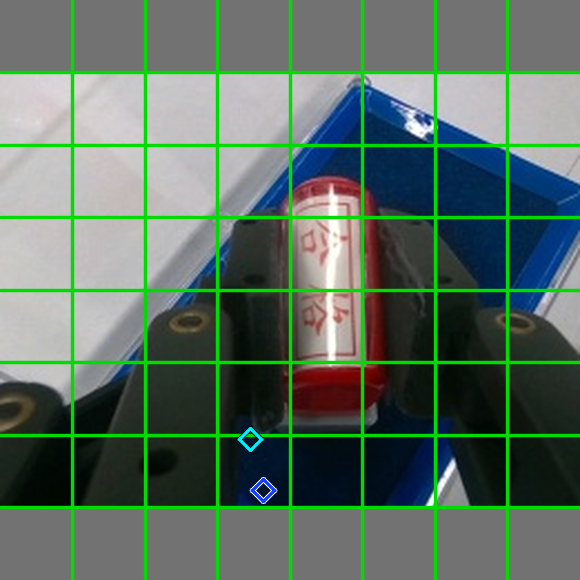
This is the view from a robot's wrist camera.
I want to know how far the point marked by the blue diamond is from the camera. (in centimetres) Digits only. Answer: 11.5
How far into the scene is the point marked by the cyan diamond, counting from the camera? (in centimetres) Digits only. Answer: 12.1
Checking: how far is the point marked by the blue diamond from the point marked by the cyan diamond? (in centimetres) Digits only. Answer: 1.3
